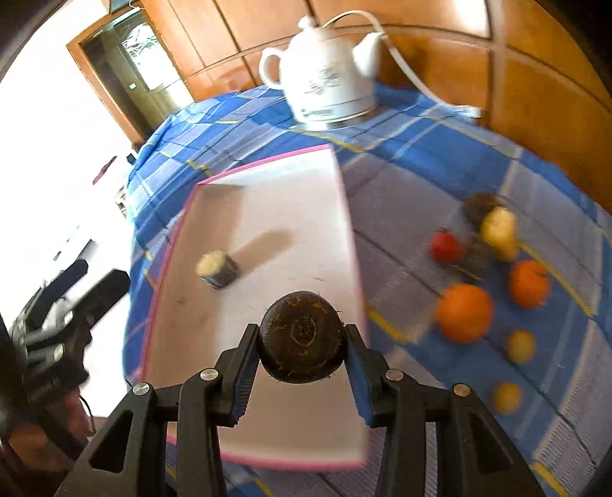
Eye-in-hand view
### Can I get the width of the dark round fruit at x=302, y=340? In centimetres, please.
4.0 cm.

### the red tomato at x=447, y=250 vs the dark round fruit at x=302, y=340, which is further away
The red tomato.

